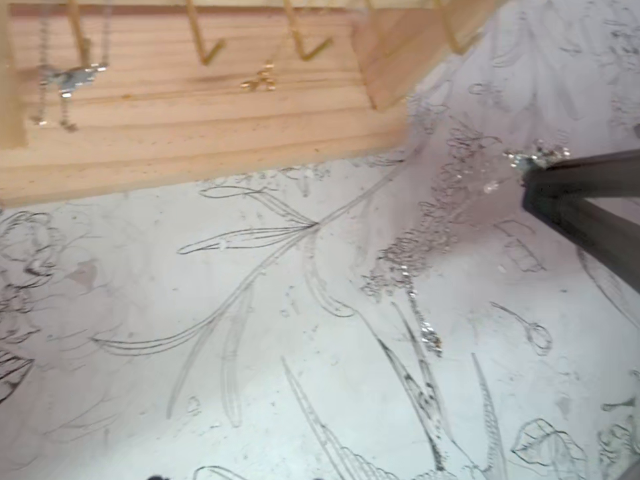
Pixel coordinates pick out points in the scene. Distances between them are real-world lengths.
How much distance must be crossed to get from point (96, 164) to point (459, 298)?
0.227 metres

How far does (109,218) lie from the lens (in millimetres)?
199

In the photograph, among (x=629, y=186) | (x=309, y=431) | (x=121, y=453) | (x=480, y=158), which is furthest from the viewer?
(x=480, y=158)

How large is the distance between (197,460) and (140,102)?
0.163 m

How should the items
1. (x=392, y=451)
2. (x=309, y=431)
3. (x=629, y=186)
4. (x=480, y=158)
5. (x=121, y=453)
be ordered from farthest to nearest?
(x=480, y=158) → (x=392, y=451) → (x=309, y=431) → (x=629, y=186) → (x=121, y=453)

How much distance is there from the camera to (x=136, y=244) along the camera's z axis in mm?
203

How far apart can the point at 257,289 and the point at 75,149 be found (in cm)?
10.9

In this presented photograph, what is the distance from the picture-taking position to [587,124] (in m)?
0.419

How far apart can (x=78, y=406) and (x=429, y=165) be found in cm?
25.0

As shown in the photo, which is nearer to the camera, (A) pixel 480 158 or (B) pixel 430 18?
(B) pixel 430 18

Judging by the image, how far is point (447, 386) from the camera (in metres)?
0.278

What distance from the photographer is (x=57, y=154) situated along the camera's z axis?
185 millimetres

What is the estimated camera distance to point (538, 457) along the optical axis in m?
0.300

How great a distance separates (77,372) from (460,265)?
23.5 centimetres

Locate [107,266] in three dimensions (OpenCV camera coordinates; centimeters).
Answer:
(-10.0, 1.1, 19.4)

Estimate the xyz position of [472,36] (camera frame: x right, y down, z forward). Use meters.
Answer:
(0.073, -0.095, 0.243)

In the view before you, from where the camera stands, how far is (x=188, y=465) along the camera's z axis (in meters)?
0.192

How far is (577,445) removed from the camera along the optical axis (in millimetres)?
319

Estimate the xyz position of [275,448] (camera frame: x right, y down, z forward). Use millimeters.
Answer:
(-23, 96, 215)

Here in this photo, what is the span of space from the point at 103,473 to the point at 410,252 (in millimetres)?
203

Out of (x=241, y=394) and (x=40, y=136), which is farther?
(x=241, y=394)

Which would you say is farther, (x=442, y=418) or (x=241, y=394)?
(x=442, y=418)

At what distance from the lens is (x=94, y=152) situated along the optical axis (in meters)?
0.194
